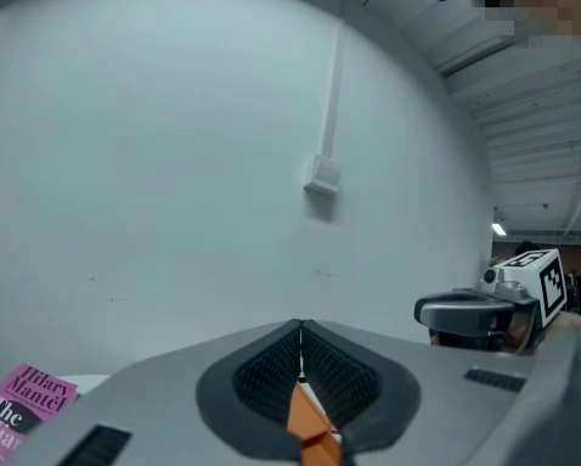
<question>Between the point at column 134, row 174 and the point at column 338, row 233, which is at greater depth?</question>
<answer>point at column 338, row 233</answer>
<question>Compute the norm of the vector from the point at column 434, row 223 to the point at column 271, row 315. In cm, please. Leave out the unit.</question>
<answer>81.6</answer>
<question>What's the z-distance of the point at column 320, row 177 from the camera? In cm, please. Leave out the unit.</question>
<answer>45.1</answer>
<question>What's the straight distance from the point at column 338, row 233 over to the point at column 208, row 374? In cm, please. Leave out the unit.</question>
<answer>50.5</answer>
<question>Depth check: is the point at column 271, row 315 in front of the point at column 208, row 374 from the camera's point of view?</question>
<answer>no</answer>
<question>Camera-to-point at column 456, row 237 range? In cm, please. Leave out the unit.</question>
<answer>83.3</answer>
